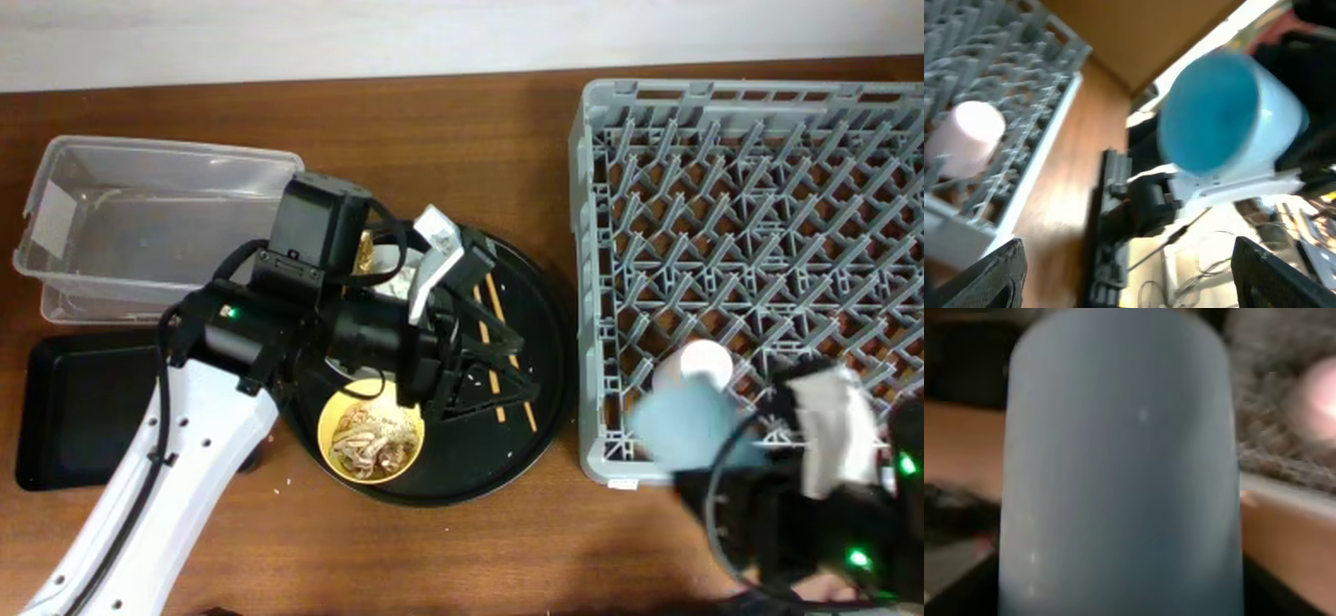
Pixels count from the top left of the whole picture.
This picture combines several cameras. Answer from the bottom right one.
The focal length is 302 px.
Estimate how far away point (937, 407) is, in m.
0.678
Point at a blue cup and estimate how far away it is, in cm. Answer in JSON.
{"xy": [1121, 449], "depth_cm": 6.6}
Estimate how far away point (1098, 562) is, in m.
0.061
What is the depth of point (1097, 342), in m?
0.071
